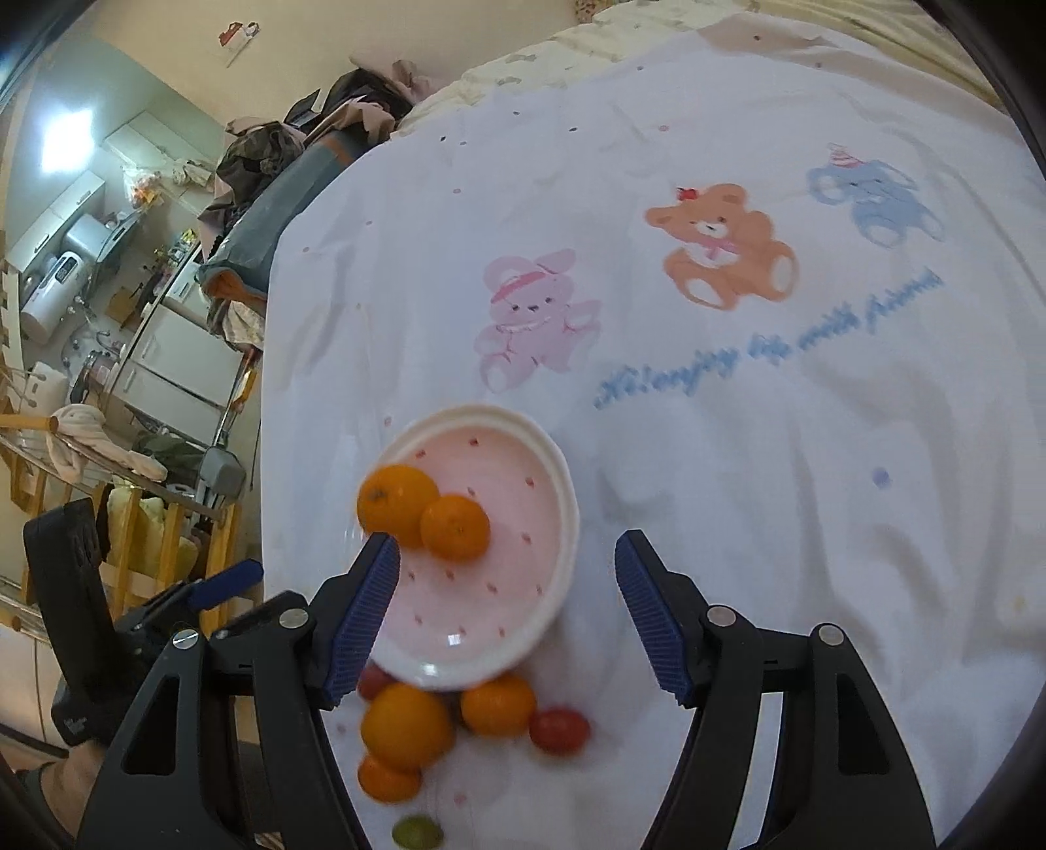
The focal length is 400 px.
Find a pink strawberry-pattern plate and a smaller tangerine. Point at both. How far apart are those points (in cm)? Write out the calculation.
Pink strawberry-pattern plate: at (459, 624), depth ≈ 24.8 cm
Smaller tangerine: at (455, 526), depth ≈ 24.5 cm
Gap across the image ≈ 7.0 cm
Depth gap = 24.8 - 24.5 = 0.3 cm
Straight-line distance = √(gap across the image² + depth gap²) = √(7.0² + 0.3²) = 7.0 cm
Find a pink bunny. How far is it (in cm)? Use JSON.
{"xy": [539, 329], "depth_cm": 31.2}
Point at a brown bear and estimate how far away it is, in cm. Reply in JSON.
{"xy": [735, 257], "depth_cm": 23.6}
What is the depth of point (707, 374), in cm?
22.0
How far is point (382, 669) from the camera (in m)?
0.239
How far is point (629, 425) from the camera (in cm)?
23.4
